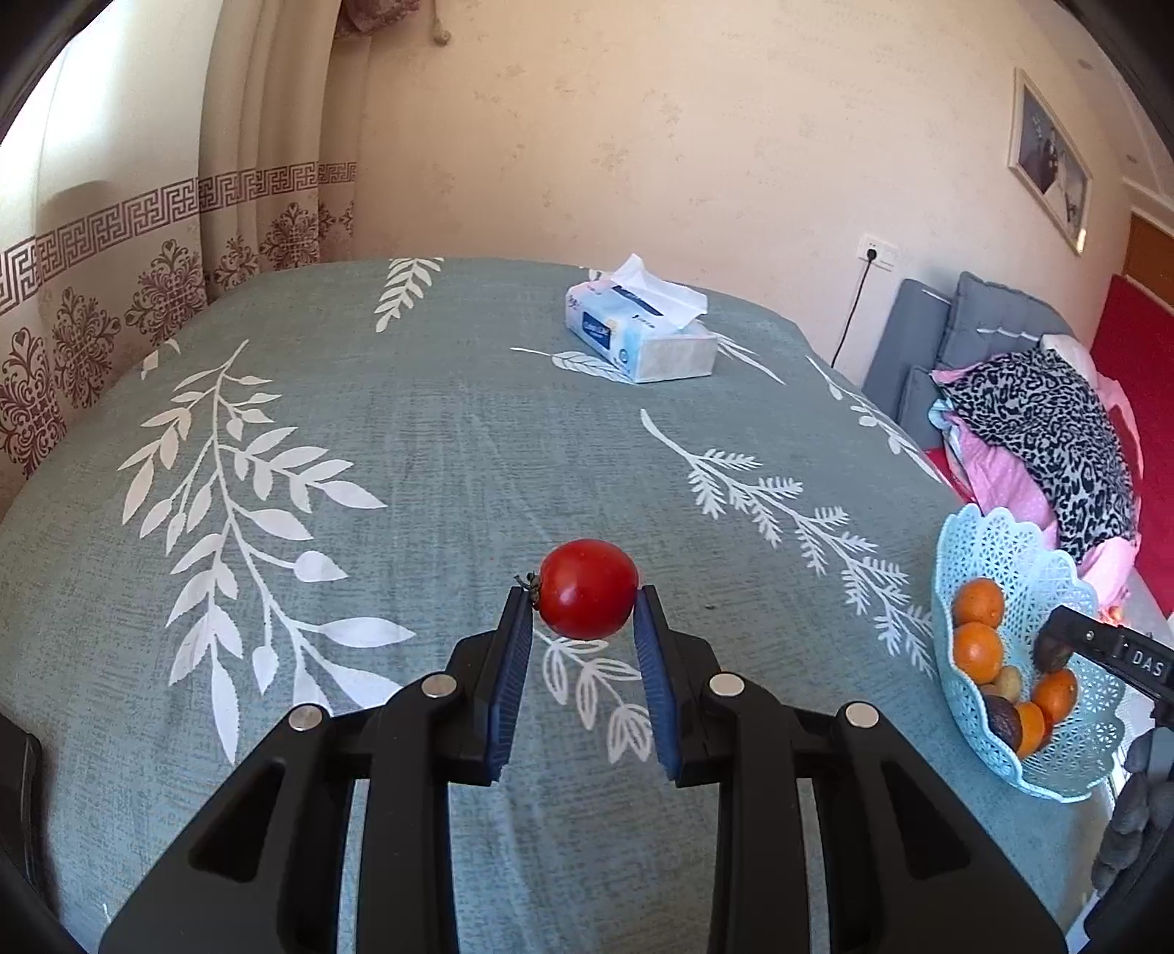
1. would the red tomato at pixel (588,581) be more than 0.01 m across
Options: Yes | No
Yes
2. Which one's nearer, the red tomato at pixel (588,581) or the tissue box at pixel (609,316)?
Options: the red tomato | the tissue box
the red tomato
